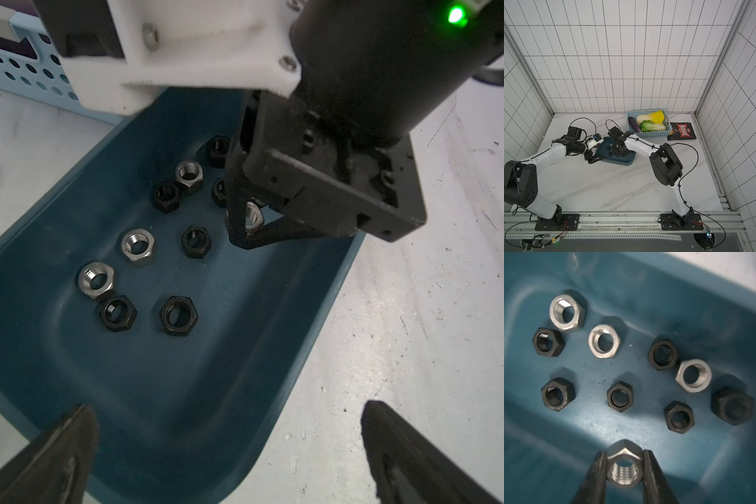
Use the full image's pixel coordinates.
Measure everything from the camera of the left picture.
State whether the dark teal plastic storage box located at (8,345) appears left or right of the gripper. left
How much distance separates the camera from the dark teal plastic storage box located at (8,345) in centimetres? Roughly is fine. 15
